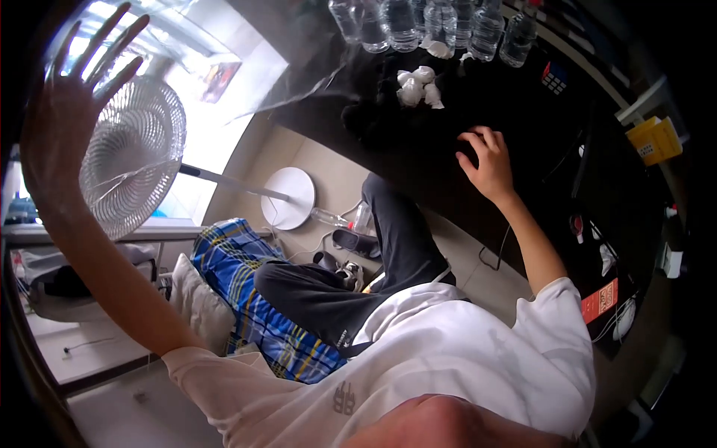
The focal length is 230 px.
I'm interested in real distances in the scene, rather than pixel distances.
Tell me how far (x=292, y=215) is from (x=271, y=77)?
0.886 metres

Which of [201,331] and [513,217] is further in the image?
[201,331]

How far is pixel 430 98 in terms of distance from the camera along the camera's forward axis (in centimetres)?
36.3

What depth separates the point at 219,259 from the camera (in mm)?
790

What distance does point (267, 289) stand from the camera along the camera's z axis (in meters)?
0.654

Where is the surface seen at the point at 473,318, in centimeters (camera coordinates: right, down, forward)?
(24.4, 16.1, 39.7)

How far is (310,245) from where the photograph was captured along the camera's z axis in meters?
1.254

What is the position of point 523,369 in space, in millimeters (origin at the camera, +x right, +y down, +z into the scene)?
(192, 147, 172)

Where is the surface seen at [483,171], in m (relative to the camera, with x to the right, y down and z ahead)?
(0.226, -0.115, 0.338)

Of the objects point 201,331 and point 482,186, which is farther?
point 201,331

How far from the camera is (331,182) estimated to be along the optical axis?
1.187m

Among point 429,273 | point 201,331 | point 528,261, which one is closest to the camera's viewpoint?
point 528,261

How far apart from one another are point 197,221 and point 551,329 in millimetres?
1747

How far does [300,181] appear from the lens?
124.5cm

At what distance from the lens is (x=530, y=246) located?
31.7 cm

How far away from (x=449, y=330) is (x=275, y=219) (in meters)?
1.099

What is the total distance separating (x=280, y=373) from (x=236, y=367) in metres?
0.635

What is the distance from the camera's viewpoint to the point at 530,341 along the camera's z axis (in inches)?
8.42

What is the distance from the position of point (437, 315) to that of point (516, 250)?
0.225 m

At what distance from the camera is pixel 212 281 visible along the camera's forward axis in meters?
0.801

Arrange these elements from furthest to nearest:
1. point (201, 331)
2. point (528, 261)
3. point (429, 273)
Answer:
point (201, 331), point (429, 273), point (528, 261)

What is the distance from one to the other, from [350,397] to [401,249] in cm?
39.9
